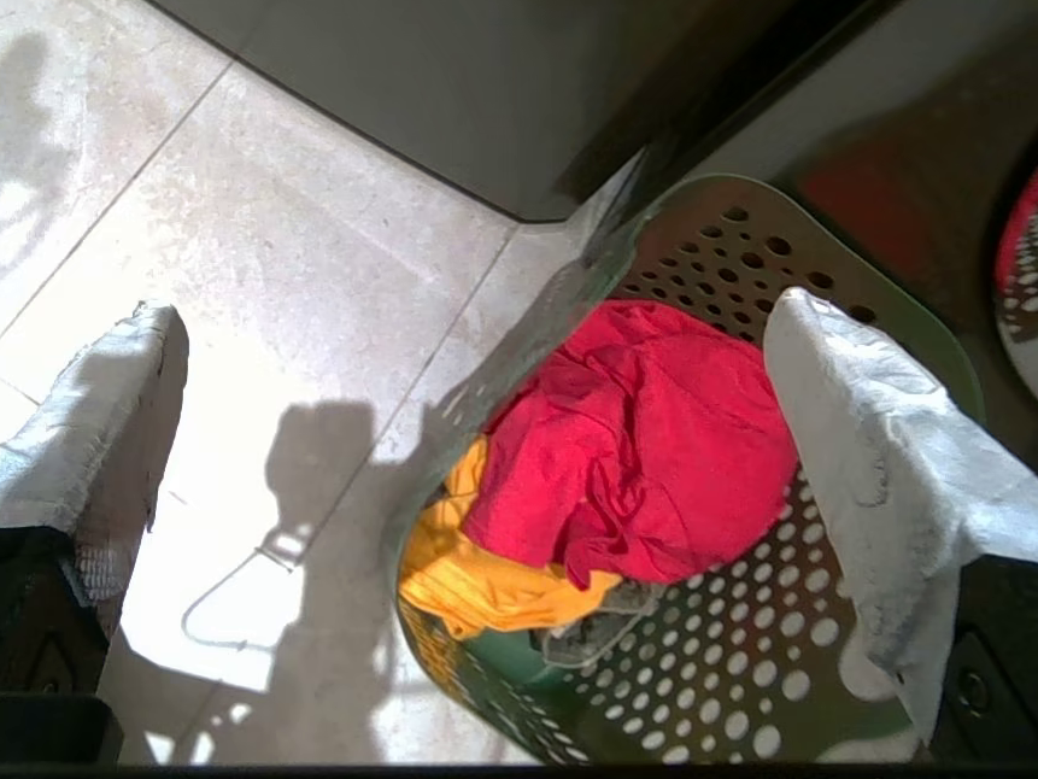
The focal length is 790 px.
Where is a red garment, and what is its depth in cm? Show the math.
Pixel: (644, 452)
Opposite edges: (595, 568), (695, 318)
Span in the image = sqrt((695 - 595)^2 + (568 - 318)^2) = 269 px
Actual span ≈ 22.3 cm
Distance = focal length * actual span / span in the image = 790 * 22.3 / 269 = 65.5 cm
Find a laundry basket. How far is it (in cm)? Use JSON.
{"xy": [734, 681], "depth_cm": 53.5}
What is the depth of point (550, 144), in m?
0.654
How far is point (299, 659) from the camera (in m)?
0.678
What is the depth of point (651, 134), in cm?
61.9
